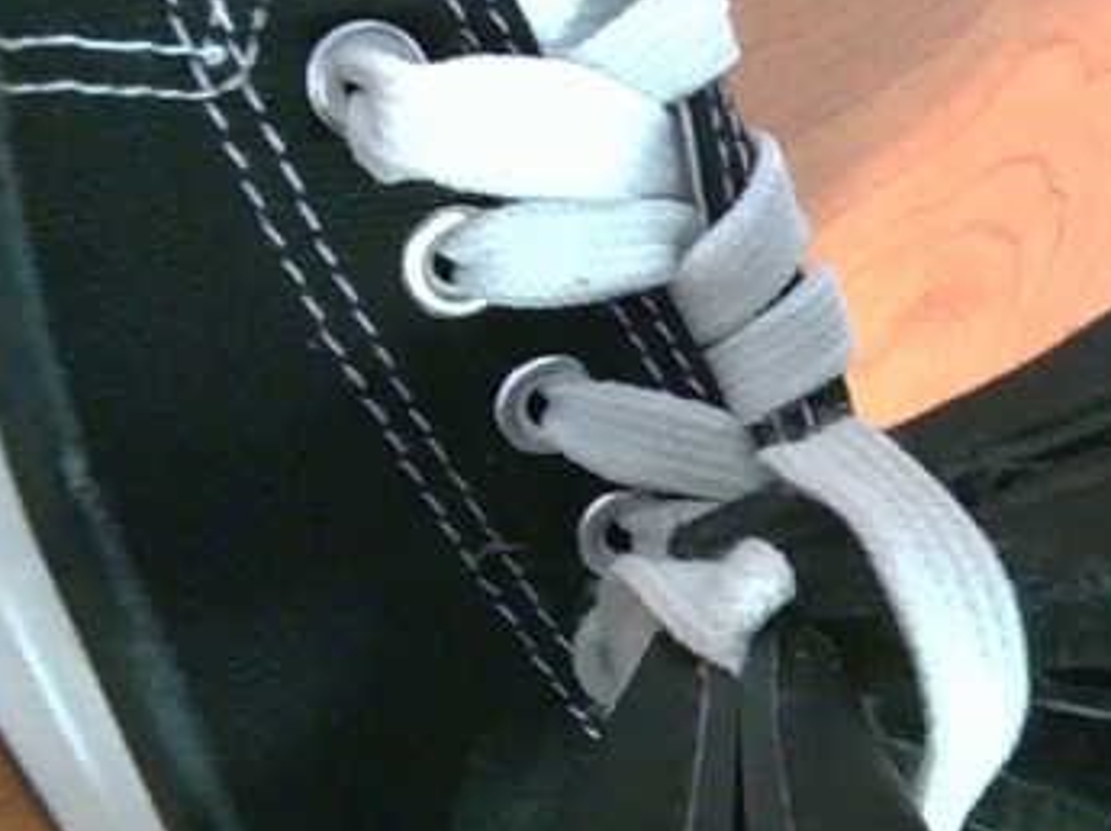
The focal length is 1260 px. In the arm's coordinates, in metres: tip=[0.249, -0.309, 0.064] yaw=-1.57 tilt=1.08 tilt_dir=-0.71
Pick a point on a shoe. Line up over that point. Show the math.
Shoe: pixel (275, 230)
Spot straight below the gripper: (513, 696)
Error right in the picture ≈ -0.030 m
Error up in the picture ≈ 0.035 m
Picture right, in the arm's axes = (cos(yaw), sin(yaw)) = (cos(-1.57), sin(-1.57)) = (0.001, -1.000)
Picture up, in the arm's axes = (-sin(yaw), cos(yaw)) = (1.000, 0.001)
Move = error right · picture right + error up · picture up = -0.030 · (0.001, -1.000) + 0.035 · (1.000, 0.001) = (0.035, 0.030) m
Goal = tip + move = (0.249, -0.309) + (0.035, 0.030) = (0.284, -0.279) m
Length of the move = √(0.035² + 0.030²) = 0.046 m
Lined up before the move (within 0.02 m)? 0.046 ≥ 0.02, so no
